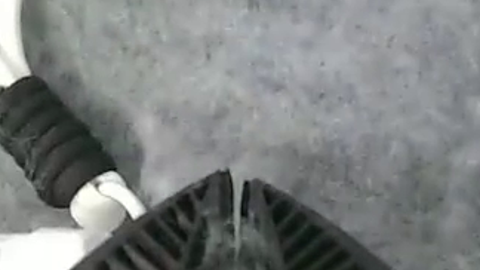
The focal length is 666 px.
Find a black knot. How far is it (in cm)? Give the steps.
Location: (46, 141)
Opposite edges: (13, 159), (72, 113)
Size in pixels = √((72 - 13)² + (159 - 113)²) = 75 px
Real size ≈ 1.6 cm
Depth = focal length × real size / size in pixels = 666 × 1.6 / 75 = 14.2 cm
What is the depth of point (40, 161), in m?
0.149
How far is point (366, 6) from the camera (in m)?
0.177
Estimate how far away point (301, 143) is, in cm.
16.4
